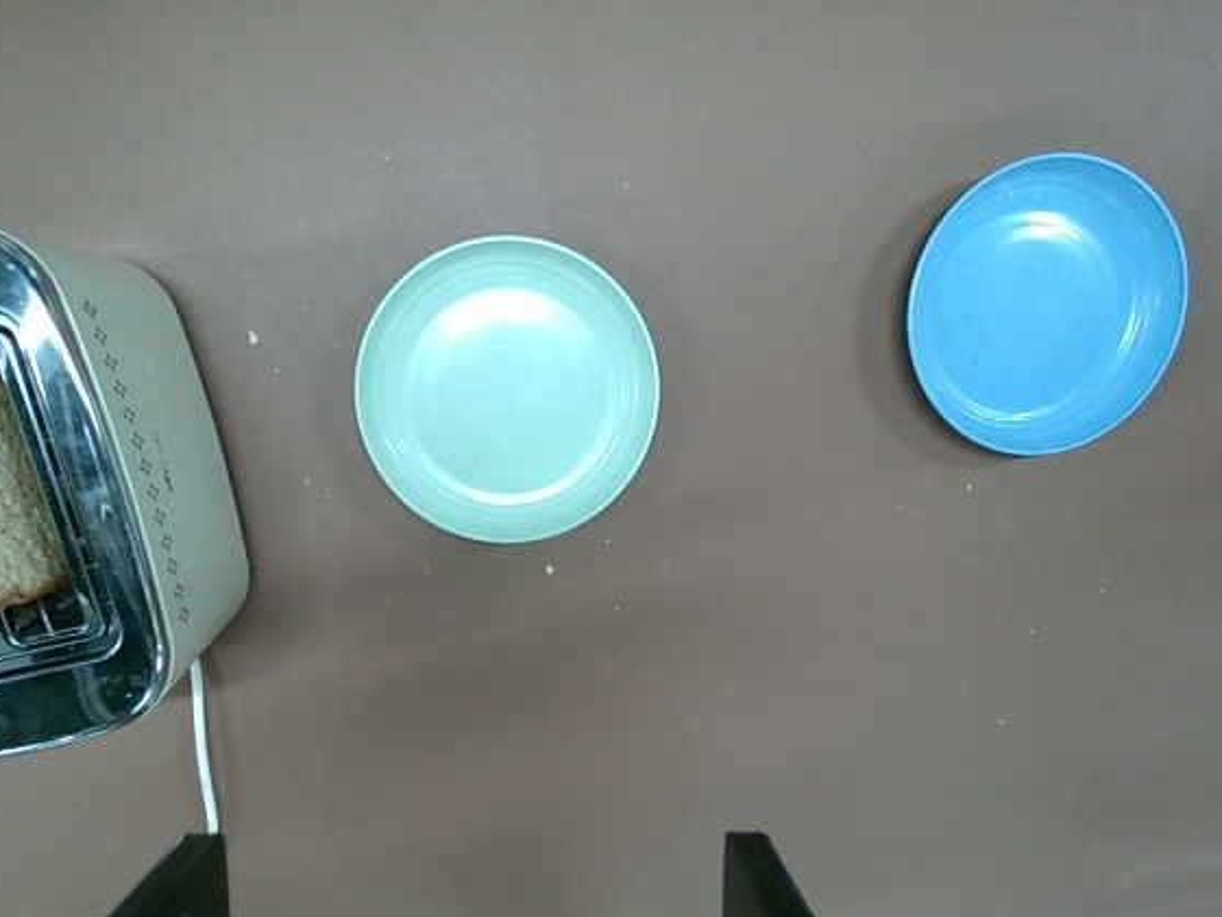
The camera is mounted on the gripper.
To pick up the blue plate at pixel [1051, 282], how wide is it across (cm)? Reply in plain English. The real width of the blue plate at pixel [1051, 282] is roughly 19.6 cm.
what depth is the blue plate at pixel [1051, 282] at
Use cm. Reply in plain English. The estimated depth of the blue plate at pixel [1051, 282] from the camera is 57.8 cm.
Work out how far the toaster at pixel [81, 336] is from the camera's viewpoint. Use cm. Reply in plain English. In camera coordinates, the toaster at pixel [81, 336] has a depth of 38.7 cm.
